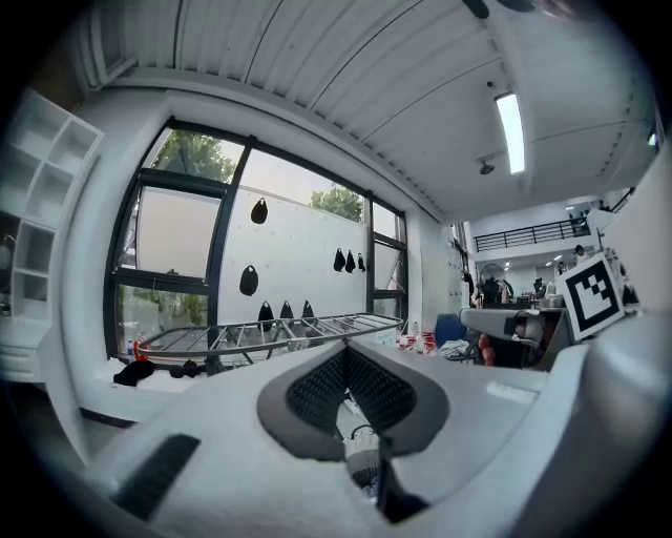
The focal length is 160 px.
How much more distant from the viewpoint is the spot at pixel 402,312 than the spot at pixel 248,274? I need it in m. Round it. Number only. Answer: 1.3
How much more distant from the viewpoint is the spot at pixel 480,201 than the spot at pixel 397,182? I need it in m. Round it. Number only. Answer: 0.4
How much more distant from the viewpoint is the spot at pixel 419,290 than the spot at pixel 331,305? I need it in m. Round it. Number only. Answer: 0.7
What's the distance from my viewpoint to the spot at pixel 356,176? I need it in m. Round it. Number only. Answer: 1.9
Distance from the spot at pixel 419,290 to the spot at pixel 331,305? I need it in m. Round it. Number only. Answer: 1.5
How far apart, point to point, are the spot at pixel 480,201 and the spot at pixel 356,176? I need it in m. Round it. Number only. Answer: 2.7
